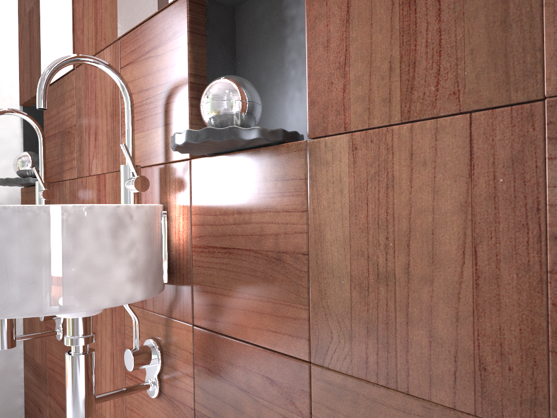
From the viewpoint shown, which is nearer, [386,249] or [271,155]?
[386,249]

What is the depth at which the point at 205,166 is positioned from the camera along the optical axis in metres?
0.88

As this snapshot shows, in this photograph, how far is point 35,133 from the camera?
6.27 ft

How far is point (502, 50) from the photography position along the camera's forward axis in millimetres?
477

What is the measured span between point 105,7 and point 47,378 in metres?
1.21

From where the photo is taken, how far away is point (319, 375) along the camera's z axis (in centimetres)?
67

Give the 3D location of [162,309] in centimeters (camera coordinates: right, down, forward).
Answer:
(-24, 21, 101)

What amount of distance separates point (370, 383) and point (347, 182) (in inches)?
10.1

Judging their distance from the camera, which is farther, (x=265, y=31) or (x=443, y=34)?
(x=265, y=31)

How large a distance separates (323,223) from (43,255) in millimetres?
419

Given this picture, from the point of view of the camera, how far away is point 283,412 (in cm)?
73

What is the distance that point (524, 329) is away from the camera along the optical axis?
1.52ft

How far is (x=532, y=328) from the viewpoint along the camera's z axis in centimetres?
46

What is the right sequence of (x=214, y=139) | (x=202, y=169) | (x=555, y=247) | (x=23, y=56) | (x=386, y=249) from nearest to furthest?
(x=555, y=247) → (x=386, y=249) → (x=214, y=139) → (x=202, y=169) → (x=23, y=56)

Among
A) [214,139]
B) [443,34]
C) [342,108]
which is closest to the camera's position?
[443,34]

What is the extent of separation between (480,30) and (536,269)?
0.25 m

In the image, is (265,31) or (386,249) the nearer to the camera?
(386,249)

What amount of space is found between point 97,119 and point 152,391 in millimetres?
703

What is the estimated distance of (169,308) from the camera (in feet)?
3.24

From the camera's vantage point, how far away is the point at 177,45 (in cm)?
95

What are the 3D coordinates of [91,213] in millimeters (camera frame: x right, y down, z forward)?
(-293, 6, 753)

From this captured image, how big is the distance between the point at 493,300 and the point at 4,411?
77.0 inches

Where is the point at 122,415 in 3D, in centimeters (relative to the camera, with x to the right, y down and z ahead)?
(-38, 50, 118)
